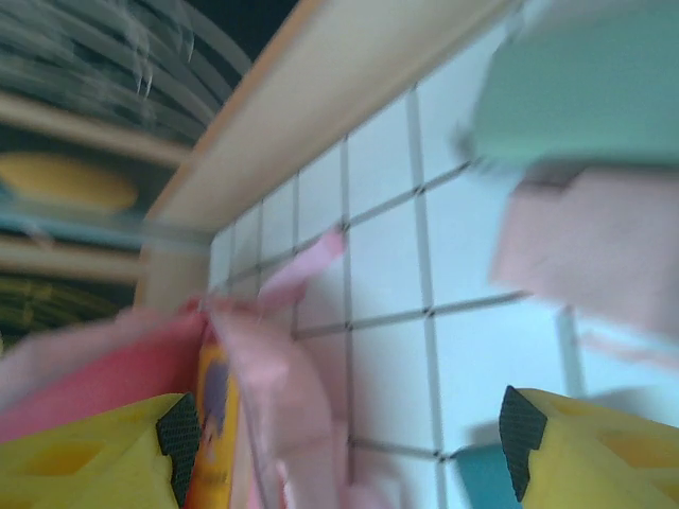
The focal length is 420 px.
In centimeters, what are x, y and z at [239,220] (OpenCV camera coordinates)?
(-15.8, -6.2, 66.2)

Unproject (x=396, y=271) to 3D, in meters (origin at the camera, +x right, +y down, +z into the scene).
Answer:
(0.048, 0.011, 0.351)

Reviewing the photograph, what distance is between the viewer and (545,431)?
73 millimetres

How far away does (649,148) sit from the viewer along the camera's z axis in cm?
17.0

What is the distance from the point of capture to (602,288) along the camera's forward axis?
0.558 ft

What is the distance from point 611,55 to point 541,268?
3.99 inches

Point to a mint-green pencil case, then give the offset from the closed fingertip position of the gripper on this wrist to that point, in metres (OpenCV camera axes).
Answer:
(594, 85), offset (0.116, -0.115, 0.099)

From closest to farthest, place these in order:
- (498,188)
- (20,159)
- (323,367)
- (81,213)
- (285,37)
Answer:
(498,188) < (285,37) < (323,367) < (20,159) < (81,213)

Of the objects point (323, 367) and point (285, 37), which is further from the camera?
point (323, 367)

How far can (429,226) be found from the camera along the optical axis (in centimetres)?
32.8

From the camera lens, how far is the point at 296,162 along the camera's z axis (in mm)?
526

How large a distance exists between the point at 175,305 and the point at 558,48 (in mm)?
701

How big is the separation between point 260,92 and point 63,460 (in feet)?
1.318

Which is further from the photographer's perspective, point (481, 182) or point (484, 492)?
point (481, 182)

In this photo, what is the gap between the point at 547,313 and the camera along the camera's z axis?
0.241m

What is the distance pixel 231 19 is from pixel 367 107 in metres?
0.147

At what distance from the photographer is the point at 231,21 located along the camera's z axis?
0.335 metres

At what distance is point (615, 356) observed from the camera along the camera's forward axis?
21.0cm
